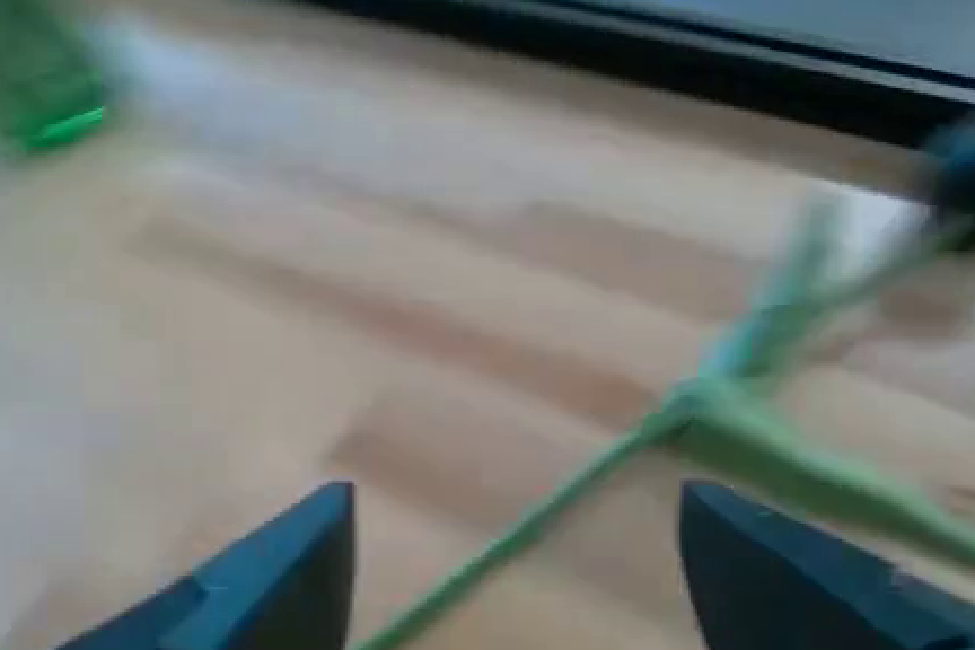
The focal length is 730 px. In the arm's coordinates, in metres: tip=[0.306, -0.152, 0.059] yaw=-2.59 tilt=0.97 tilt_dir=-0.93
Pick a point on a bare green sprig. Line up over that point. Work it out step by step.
Bare green sprig: pixel (511, 533)
Where the gripper would land: (541, 644)
Gap right in the picture ≈ -0.006 m
Gap up in the picture ≈ 0.027 m
Picture right, in the arm's axes = (cos(yaw), sin(yaw)) = (cos(-2.59), sin(-2.59)) = (-0.852, -0.524)
Picture up, in the arm's axes = (-sin(yaw), cos(yaw)) = (0.524, -0.852)
Move = gap right × picture right + gap up × picture up = -0.006 × (-0.852, -0.524) + 0.027 × (0.524, -0.852) = (0.019, -0.020) m
Target = tip + move = (0.306, -0.152) + (0.019, -0.020) = (0.325, -0.172) m
Distance to move = √(0.019² + (-0.020)²) = 0.028 m
Lined up before moving (within 0.02 m)? 0.028 ≥ 0.02, so no
